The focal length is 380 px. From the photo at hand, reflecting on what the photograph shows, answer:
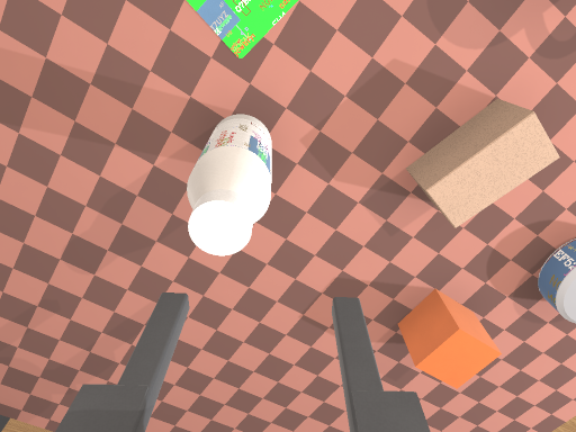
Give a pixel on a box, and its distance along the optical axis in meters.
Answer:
[483, 160], 0.264 meters

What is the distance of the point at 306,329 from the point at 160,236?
175mm

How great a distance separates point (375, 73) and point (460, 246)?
0.593 feet

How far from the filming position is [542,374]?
438 millimetres

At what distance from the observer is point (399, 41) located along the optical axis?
0.27 metres

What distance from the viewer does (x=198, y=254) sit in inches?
13.70

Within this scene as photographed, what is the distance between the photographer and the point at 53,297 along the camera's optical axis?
1.197 feet

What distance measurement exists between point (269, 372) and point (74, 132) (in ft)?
1.01

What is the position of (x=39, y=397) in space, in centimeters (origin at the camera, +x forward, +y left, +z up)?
(42.8, 28.0, -20.5)

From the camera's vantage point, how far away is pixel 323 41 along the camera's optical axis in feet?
0.89

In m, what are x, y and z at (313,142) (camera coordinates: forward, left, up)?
(0.303, -0.020, 0.059)

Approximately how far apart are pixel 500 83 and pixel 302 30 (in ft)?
0.51

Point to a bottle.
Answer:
[230, 185]

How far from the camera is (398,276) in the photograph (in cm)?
36.7

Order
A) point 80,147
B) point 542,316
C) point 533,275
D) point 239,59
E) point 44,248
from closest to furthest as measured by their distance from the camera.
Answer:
1. point 239,59
2. point 80,147
3. point 44,248
4. point 533,275
5. point 542,316

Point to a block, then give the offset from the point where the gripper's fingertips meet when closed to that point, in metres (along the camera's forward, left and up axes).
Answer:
(447, 340), offset (0.146, -0.153, -0.066)

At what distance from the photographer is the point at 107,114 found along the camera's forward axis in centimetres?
28.8

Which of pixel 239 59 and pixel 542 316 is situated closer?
pixel 239 59

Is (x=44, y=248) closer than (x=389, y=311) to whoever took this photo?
Yes

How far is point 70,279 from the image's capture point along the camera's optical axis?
35.6cm
